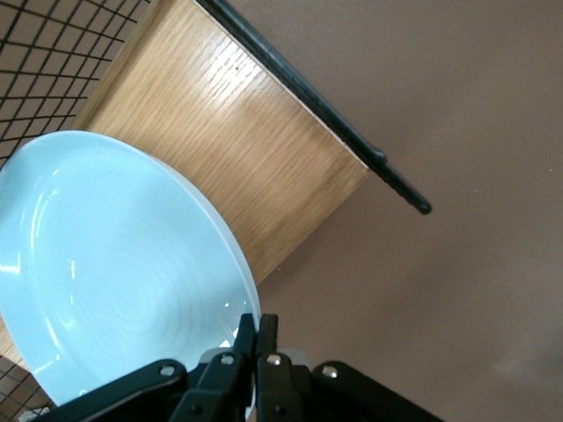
Q1. Work out how far the point at (139, 132) is from the camera's viewpoint.
A1. 0.200 m.

Q2. How far apart are the point at (456, 112) and the plate seen at (114, 272) in real space, point to point?
A2. 0.339 m.

Q3. Is it more than 0.1 m from the camera to the plate seen at (114, 272)? Reply YES or NO.
A3. YES.

